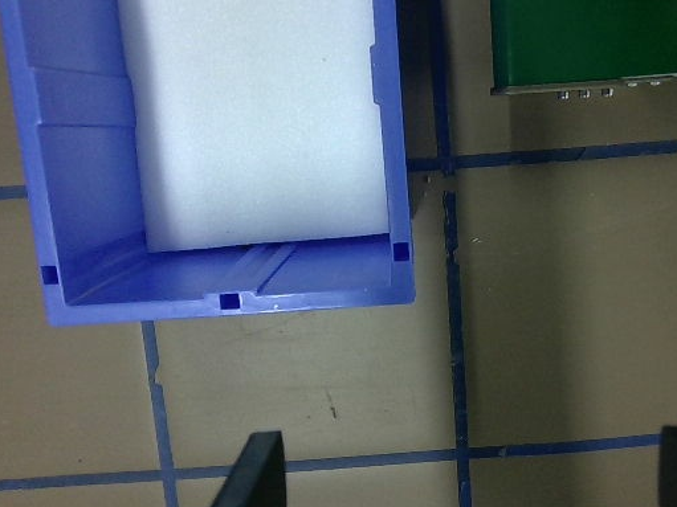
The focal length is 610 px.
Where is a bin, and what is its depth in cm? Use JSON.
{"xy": [391, 103], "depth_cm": 31.9}
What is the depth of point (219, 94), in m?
0.417
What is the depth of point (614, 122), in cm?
45.6
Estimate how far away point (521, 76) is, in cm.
38.4
